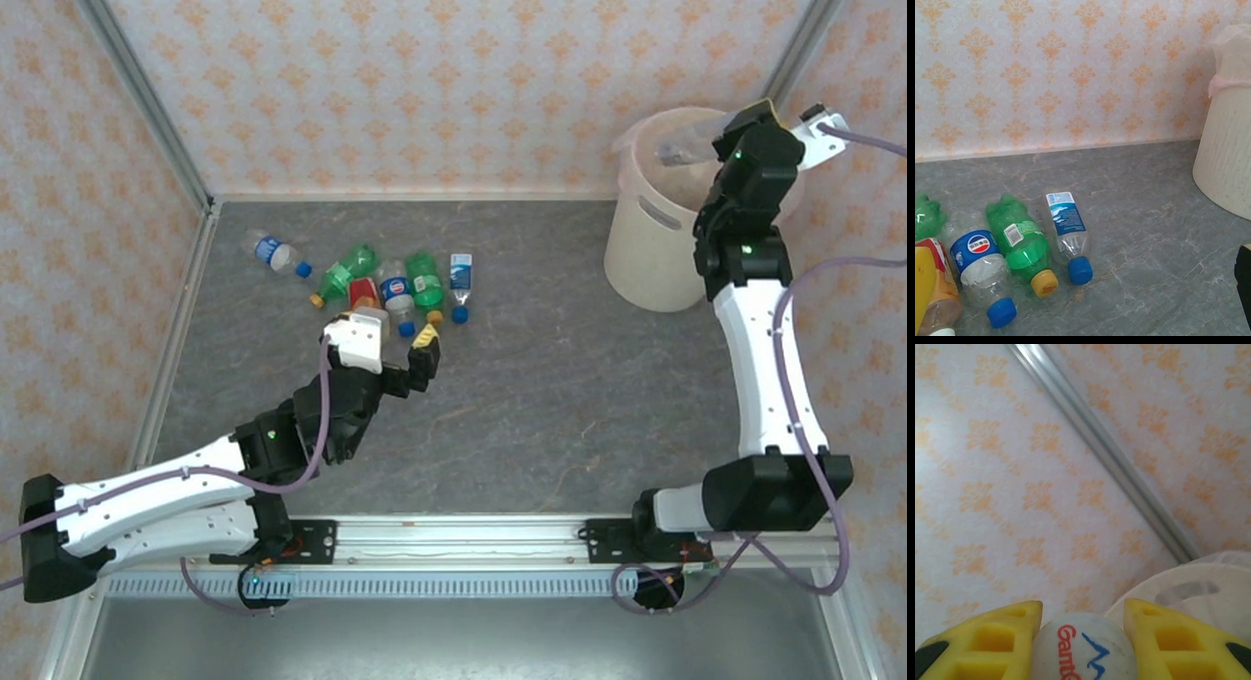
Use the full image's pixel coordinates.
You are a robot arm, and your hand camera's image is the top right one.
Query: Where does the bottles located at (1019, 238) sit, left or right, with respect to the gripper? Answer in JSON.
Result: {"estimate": "left"}
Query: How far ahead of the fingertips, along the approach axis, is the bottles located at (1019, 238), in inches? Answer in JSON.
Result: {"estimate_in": 9.3}
